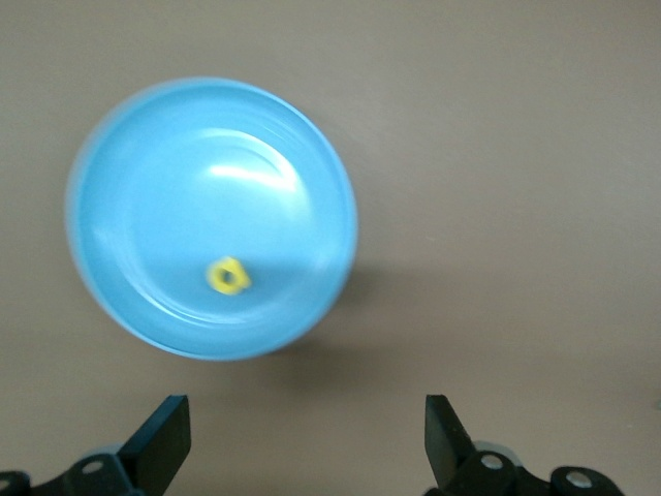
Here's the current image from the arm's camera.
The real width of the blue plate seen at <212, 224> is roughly 20.0 centimeters.
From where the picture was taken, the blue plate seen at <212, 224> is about 30.0 centimeters away.
